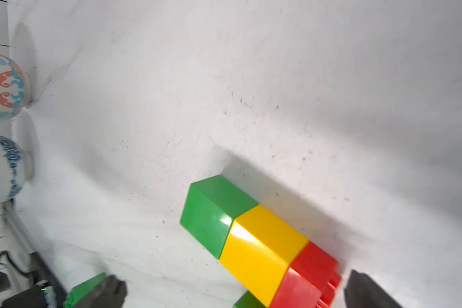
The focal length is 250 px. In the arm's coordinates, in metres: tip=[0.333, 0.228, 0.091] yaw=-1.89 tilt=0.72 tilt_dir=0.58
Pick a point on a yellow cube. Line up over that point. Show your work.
Yellow cube: pixel (262, 245)
Where the gripper would land: (289, 242)
Error right in the image ≈ -0.011 m
Error up in the image ≈ -0.001 m
Image right, in the arm's axes = (cos(yaw), sin(yaw)) = (cos(-1.89), sin(-1.89)) = (-0.314, -0.949)
Image up, in the arm's axes = (-sin(yaw), cos(yaw)) = (0.949, -0.314)
Move = error right × image right + error up × image up = -0.011 × (-0.314, -0.949) + (-0.001) × (0.949, -0.314) = (0.003, 0.011) m
New position = tip + move = (0.333, 0.228) + (0.003, 0.011) = (0.336, 0.239) m
Distance to move = √(0.003² + 0.011²) = 0.011 m
Lined up to begin with (within 0.02 m)? 0.011 < 0.02, so yes
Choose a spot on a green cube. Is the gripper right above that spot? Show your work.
Green cube: pixel (215, 203)
Where the gripper would land: (289, 242)
Error right in the image ≈ -0.044 m
Error up in the image ≈ 0.016 m
Image right, in the arm's axes = (cos(yaw), sin(yaw)) = (cos(-1.89), sin(-1.89)) = (-0.314, -0.949)
Image up, in the arm's axes = (-sin(yaw), cos(yaw)) = (0.949, -0.314)
Move = error right × image right + error up × image up = -0.044 × (-0.314, -0.949) + 0.016 × (0.949, -0.314) = (0.029, 0.037) m
New position = tip + move = (0.333, 0.228) + (0.029, 0.037) = (0.362, 0.265) m
Distance to move = √(0.029² + 0.037²) = 0.047 m
Lined up (within 0.02 m)? 0.047 ≥ 0.02, so no
